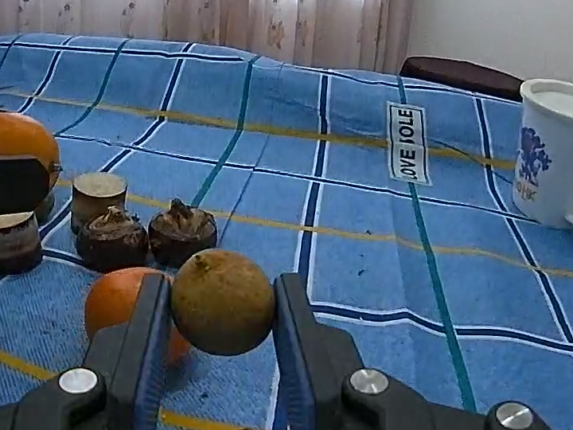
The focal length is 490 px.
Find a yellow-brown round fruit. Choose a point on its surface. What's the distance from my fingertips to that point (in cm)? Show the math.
Where the fingertips would meet: at (221, 296), depth ≈ 12.9 cm
Yellow-brown round fruit: at (222, 297), depth ≈ 10.7 cm
Ahead = object depth − fingertip depth = 10.7 − 12.9 = -2.2 cm
Right of the fingertips ≈ 0.0 cm
Down from the fingertips ≈ -0.6 cm
Distance = √(ahead² + right² + down²) = √((-2.2)² + 0.0² + (-0.6)²) = 2.3 cm
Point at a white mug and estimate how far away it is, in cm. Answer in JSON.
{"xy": [567, 168], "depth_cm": 29.1}
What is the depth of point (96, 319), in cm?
18.1
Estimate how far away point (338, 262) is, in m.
0.260
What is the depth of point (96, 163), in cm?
37.2
